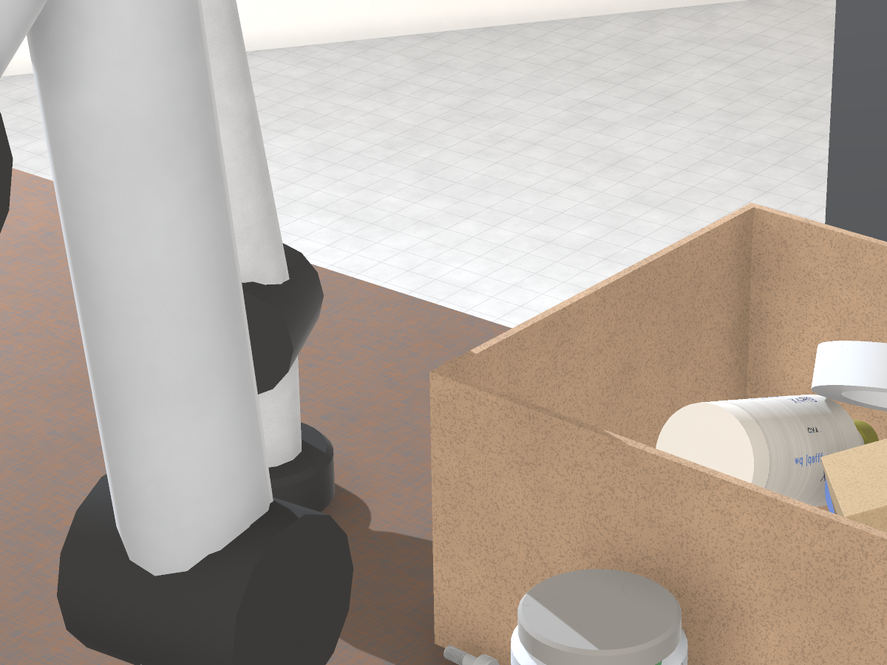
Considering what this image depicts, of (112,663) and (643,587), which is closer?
(643,587)

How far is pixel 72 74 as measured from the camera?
115.7 centimetres

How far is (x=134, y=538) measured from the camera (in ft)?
4.249

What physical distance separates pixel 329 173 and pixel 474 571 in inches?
96.14

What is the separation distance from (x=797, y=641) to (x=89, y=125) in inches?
17.33

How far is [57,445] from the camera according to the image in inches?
68.54

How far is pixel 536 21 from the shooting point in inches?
176.15

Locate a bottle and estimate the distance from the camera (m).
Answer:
[766,440], 1.419 m

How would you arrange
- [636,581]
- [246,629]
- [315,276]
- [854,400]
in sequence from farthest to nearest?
[315,276], [854,400], [636,581], [246,629]

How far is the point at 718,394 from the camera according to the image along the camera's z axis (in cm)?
167.1

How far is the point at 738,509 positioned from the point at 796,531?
3.4 centimetres

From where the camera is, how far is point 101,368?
49.04 inches

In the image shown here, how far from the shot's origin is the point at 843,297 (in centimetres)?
162.1

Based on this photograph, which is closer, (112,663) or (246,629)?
(246,629)

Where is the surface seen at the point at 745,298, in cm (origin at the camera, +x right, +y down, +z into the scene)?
(18.6, -2.1, 166.4)

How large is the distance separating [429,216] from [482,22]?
2.630ft

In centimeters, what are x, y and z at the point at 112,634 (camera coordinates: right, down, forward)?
(-16.2, 14.8, 132.3)

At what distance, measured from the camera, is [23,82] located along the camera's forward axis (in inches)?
167.20
